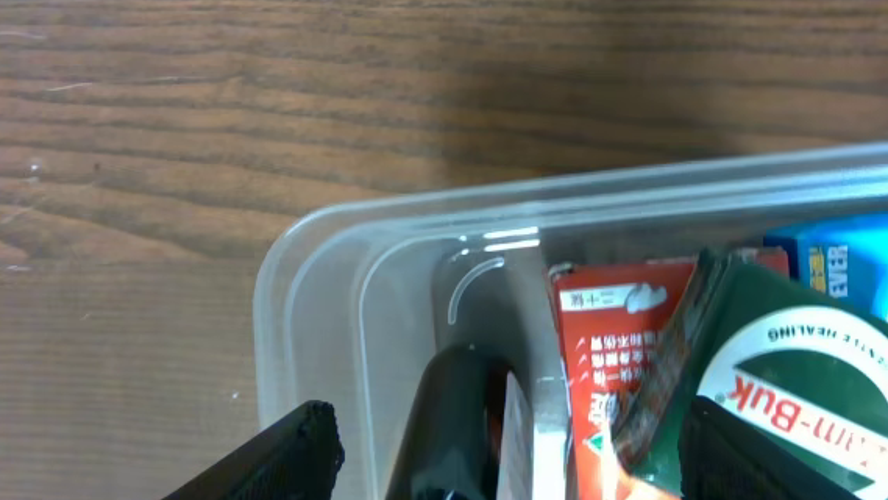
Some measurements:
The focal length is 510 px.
> Relative to the gripper's fingertips, which is farther away, the packet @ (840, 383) or the container @ (400, 275)?
container
> Which way, left or right, should the packet be dragged across the image to reach the bottle?
left
> If a person carried the container @ (400, 275) to the bottle, would they be moving it farther from the camera or closer to the camera?
closer
